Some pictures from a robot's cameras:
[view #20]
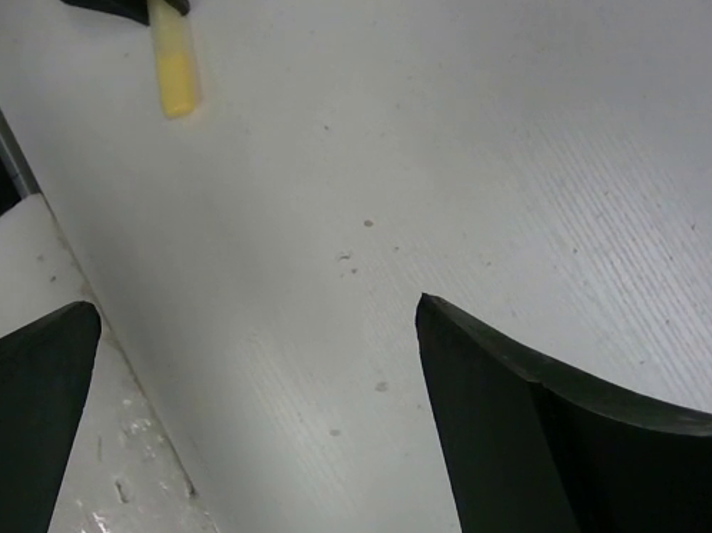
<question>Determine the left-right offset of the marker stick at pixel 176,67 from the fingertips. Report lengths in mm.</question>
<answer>left 64 mm</answer>
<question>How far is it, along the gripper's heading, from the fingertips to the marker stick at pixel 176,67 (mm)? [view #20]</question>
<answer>270 mm</answer>
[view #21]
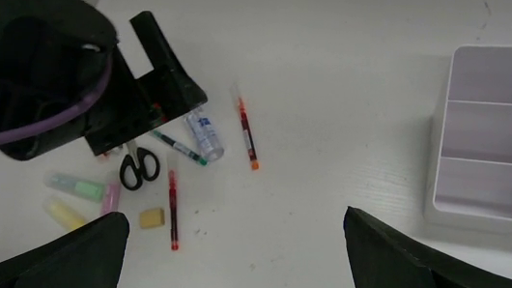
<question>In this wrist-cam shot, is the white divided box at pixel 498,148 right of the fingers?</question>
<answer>yes</answer>
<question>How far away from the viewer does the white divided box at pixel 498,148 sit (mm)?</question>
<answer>407 mm</answer>
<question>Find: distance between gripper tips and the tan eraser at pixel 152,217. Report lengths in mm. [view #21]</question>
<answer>401 mm</answer>
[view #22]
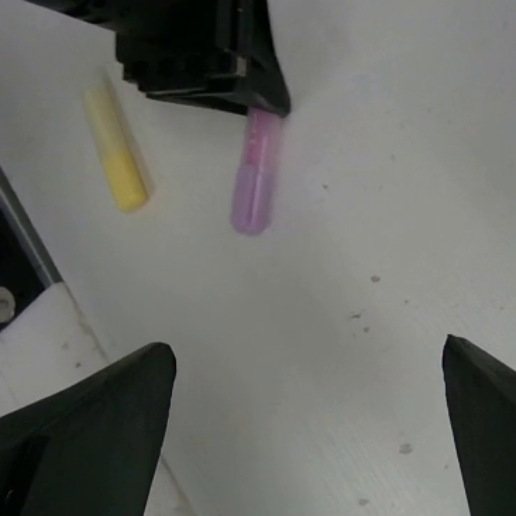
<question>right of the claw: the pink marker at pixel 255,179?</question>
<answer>no</answer>
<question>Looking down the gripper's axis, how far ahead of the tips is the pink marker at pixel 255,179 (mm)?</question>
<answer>213 mm</answer>
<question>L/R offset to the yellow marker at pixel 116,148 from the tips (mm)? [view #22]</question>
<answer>left 151 mm</answer>
